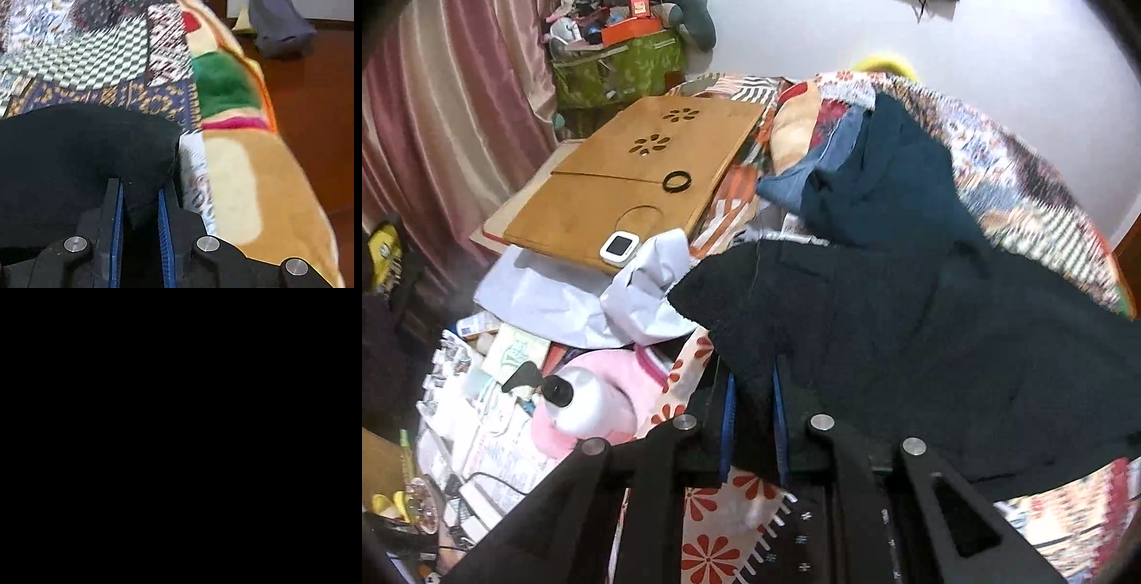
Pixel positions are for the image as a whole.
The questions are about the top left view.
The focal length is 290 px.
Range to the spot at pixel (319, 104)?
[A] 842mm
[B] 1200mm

B

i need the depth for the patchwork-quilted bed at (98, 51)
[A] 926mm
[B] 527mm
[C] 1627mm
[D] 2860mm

B

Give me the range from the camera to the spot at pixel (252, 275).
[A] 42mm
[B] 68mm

B

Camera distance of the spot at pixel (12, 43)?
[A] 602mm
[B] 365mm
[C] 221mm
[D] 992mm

A

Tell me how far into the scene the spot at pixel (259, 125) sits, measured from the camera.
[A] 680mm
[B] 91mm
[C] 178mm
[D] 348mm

D

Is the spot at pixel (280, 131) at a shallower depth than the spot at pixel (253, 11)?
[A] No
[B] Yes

B

